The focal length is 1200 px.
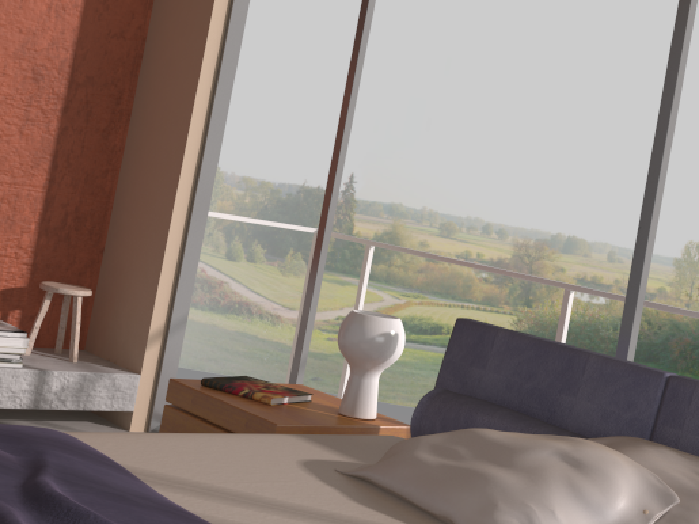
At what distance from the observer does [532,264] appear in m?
22.8

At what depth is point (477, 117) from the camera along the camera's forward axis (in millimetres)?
22646

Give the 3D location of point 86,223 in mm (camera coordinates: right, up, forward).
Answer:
(-1314, 201, 6227)

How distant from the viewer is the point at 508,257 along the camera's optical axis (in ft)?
74.7

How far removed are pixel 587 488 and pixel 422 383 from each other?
66.5ft

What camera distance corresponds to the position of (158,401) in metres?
5.94

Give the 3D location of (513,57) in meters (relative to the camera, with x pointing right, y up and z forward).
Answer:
(3.12, 3.89, 22.58)

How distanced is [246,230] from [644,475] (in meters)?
20.2

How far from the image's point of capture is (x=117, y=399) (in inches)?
230

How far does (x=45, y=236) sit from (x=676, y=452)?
3.95 meters

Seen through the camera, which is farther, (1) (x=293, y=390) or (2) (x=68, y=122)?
(2) (x=68, y=122)

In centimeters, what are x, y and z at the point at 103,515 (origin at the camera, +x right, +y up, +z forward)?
(-45, -47, 235)

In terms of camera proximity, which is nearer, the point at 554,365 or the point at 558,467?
the point at 558,467

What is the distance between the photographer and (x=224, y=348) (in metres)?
22.9

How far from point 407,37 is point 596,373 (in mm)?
19744

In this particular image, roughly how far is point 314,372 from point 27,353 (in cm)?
1711

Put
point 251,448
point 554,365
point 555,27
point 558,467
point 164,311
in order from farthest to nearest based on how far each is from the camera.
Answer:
1. point 555,27
2. point 164,311
3. point 554,365
4. point 251,448
5. point 558,467

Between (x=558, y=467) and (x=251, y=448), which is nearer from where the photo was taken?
(x=558, y=467)

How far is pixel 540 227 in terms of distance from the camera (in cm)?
2273

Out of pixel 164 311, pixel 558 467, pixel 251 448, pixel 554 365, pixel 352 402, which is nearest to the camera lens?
pixel 558 467

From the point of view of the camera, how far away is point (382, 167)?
894 inches

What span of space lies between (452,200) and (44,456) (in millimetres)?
20275

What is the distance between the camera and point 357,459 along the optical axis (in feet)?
11.0
